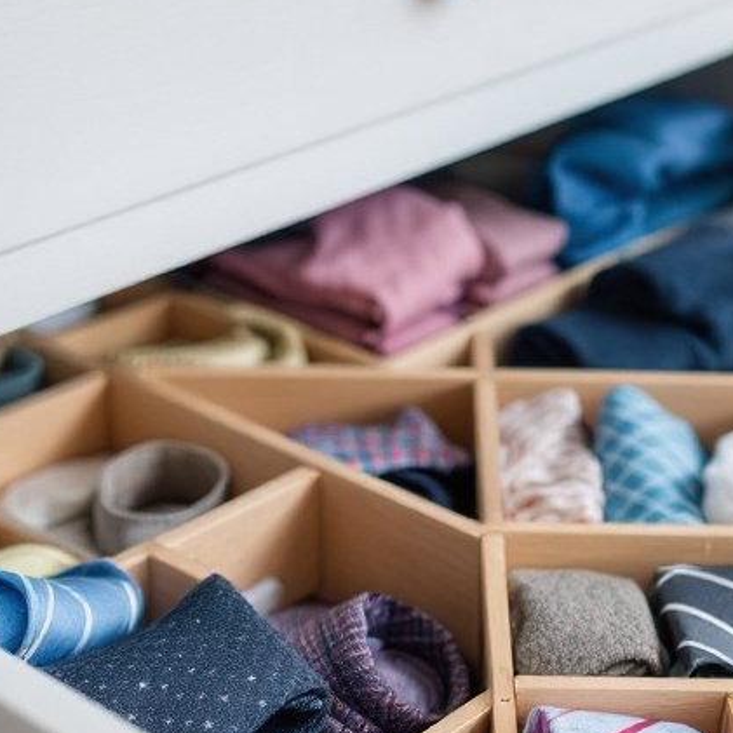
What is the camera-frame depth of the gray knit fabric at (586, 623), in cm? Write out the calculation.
Edge pixels: (510, 623), (655, 623)
Physical size across the line of sight ≈ 6.5 cm
Size in the image = 655 - 510 = 145 px
Focal length ≈ 1600 px
Distance from the camera = focal length × physical size / size in the image = 1600 × 6.5 / 145 = 71.7 cm
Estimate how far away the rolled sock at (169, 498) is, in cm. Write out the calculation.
Edge pixels: (91, 525), (227, 463)
Physical size across the line of sight ≈ 7.7 cm
Size in the image = √((227 - 91)² + (525 - 463)²) = 149 px
Distance from the camera = focal length × physical size / size in the image = 1600 × 7.7 / 149 = 82.7 cm
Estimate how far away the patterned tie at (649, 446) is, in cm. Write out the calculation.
Edge pixels: (633, 386), (633, 524)
Physical size across the line of sight ≈ 7.4 cm
Size in the image = 524 - 386 = 138 px
Distance from the camera = focal length × physical size / size in the image = 1600 × 7.4 / 138 = 85.8 cm
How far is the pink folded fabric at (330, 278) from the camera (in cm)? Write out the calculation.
Edge pixels: (251, 294), (465, 210)
Physical size across the line of sight ≈ 14.1 cm
Size in the image = √((465 - 251)² + (294 - 210)²) = 230 px
Distance from the camera = focal length × physical size / size in the image = 1600 × 14.1 / 230 = 98.1 cm
